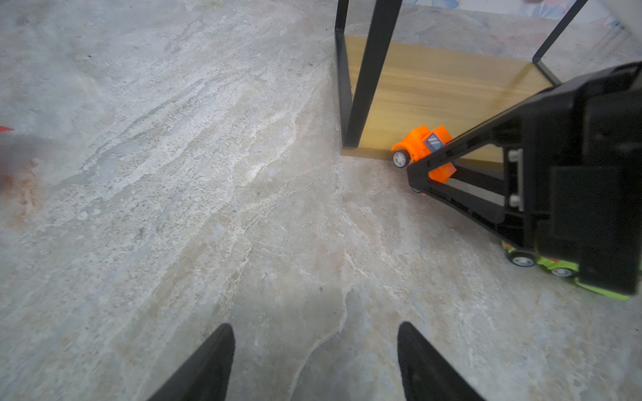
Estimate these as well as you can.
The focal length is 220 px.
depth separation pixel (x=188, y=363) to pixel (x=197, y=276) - 66 millimeters
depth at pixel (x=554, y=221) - 86 millimeters
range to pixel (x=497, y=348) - 134 millimeters
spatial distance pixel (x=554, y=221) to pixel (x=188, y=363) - 139 millimeters
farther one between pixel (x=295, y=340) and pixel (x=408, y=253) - pixel (x=408, y=253)
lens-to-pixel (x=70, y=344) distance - 114 millimeters
